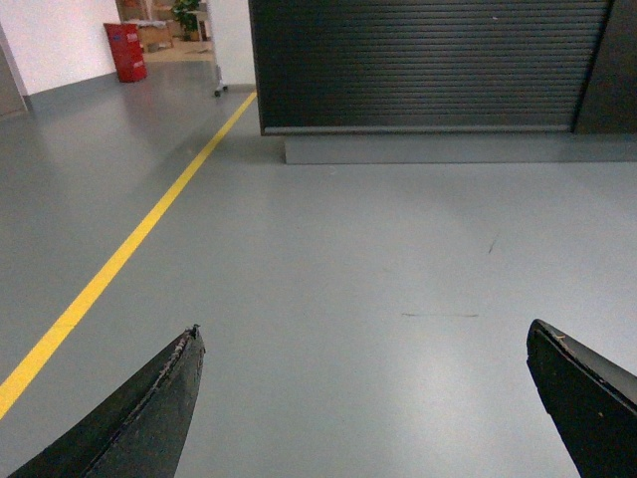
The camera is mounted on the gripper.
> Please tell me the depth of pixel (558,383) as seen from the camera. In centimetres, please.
Pixel (558,383) sits about 9 cm away.
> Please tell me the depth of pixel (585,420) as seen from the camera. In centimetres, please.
Pixel (585,420) sits about 8 cm away.
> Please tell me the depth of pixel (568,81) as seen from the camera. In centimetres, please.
Pixel (568,81) sits about 158 cm away.
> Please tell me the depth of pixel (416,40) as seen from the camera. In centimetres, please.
Pixel (416,40) sits about 150 cm away.
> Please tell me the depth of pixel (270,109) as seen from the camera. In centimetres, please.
Pixel (270,109) sits about 162 cm away.
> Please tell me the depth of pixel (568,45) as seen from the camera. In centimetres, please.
Pixel (568,45) sits about 152 cm away.
